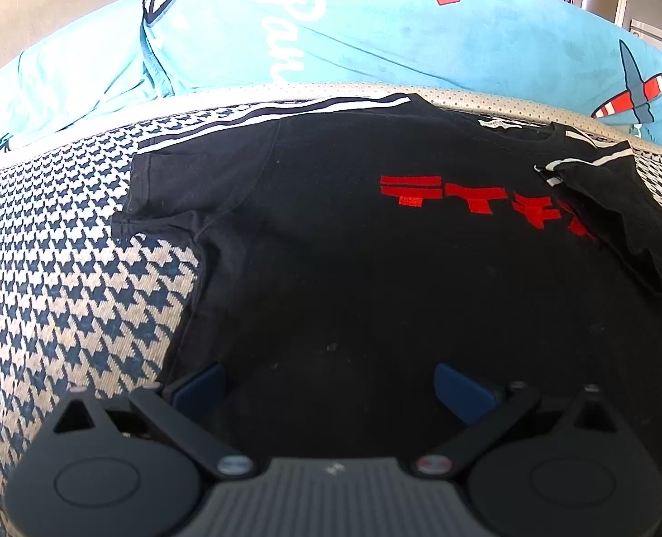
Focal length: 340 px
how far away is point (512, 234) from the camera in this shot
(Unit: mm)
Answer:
185 mm, roughly.
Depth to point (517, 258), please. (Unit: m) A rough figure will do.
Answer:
Estimated at 0.17 m.
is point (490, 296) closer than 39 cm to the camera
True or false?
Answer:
True.
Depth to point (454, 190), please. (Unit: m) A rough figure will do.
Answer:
Somewhere near 0.21 m.
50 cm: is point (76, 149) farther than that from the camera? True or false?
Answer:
False.
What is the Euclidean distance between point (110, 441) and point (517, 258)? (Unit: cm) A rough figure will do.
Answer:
approx 20 cm
